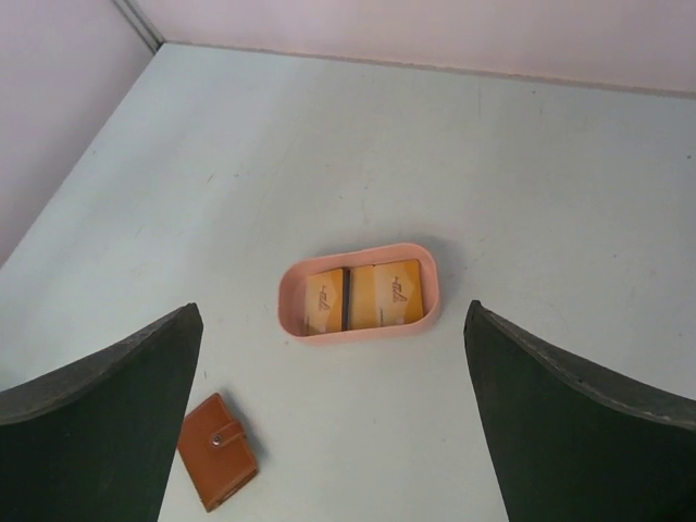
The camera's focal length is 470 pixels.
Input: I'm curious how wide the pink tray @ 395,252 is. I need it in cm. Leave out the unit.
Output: 10.6
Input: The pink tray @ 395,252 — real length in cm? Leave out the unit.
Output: 19.0
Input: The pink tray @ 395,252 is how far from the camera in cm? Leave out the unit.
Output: 56.3
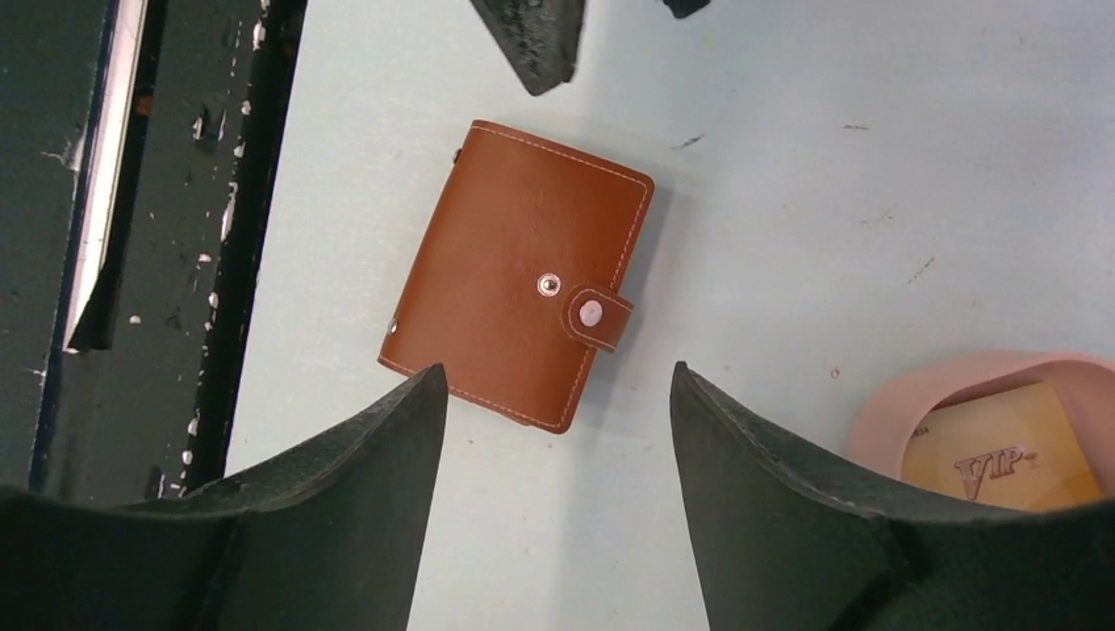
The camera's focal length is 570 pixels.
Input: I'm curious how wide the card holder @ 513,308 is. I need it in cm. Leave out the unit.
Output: 8.5
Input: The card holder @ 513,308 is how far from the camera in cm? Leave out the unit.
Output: 21.5
